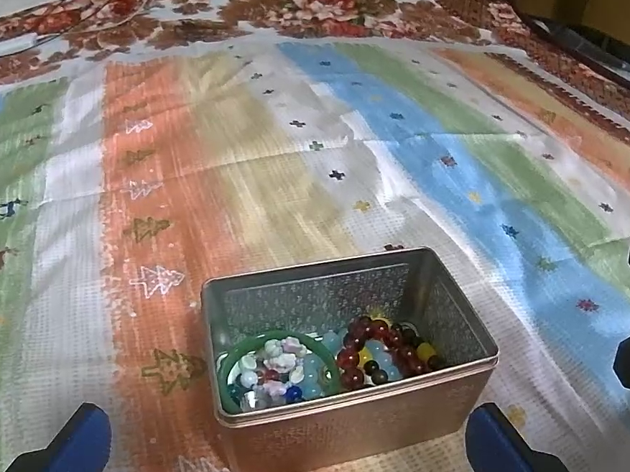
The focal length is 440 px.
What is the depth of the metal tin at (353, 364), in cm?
25.2
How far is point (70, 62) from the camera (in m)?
0.690
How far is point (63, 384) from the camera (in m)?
0.253
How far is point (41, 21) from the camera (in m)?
0.791
